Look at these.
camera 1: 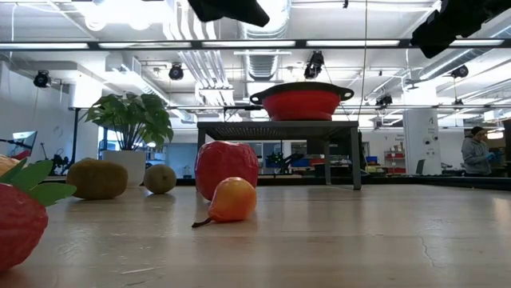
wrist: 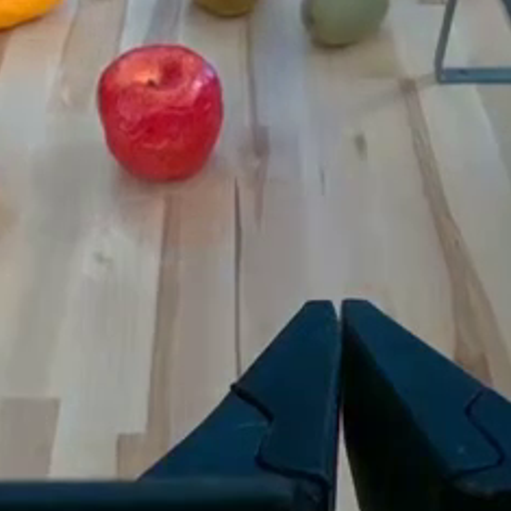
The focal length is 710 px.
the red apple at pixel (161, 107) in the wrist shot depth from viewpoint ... 398 millimeters
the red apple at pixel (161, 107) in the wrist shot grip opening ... 70 millimeters
